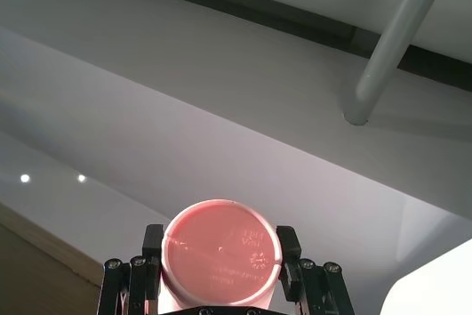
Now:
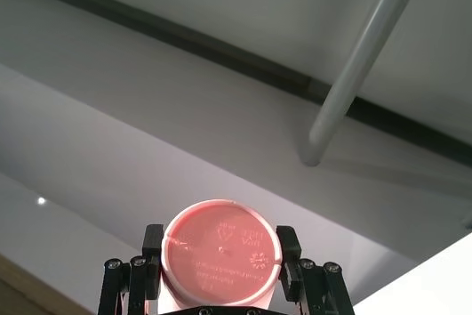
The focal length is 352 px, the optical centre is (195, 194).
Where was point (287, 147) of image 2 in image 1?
[330, 106]
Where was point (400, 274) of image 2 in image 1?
[463, 240]
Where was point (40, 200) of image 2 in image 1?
[80, 178]
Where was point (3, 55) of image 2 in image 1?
[32, 32]
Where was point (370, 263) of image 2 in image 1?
[427, 229]
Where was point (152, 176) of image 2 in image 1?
[187, 146]
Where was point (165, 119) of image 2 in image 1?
[198, 85]
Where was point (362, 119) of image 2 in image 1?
[417, 71]
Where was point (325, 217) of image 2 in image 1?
[375, 180]
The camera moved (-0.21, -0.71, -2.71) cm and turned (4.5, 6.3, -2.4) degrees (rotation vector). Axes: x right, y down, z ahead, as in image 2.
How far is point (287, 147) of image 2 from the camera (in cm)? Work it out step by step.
Match in image 1: (330, 106)
Lens distortion: small
Without the rotation = (330, 106) rotated by (-4.5, -6.3, 2.4) degrees = (288, 142)
Parallax in y = 142 - 147 = -5 px, too small to triangulate
Depth: about 80.5 cm
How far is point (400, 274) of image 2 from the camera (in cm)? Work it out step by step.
Match in image 1: (463, 240)
Lens distortion: small
Without the rotation = (463, 240) rotated by (-4.5, -6.3, 2.4) degrees = (407, 274)
Parallax in x = 407 - 400 = 7 px, too small to triangulate
Depth: about 68.0 cm
